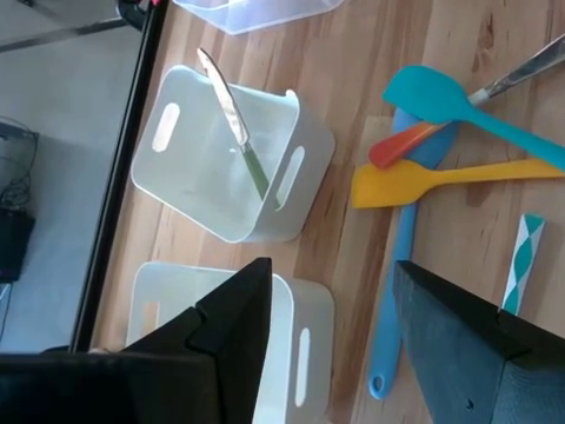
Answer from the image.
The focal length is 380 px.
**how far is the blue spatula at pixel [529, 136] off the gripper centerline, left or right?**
Right 6.0in

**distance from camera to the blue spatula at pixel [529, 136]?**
Approximately 10.5in

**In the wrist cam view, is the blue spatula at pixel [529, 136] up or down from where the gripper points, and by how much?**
Up 0.7in

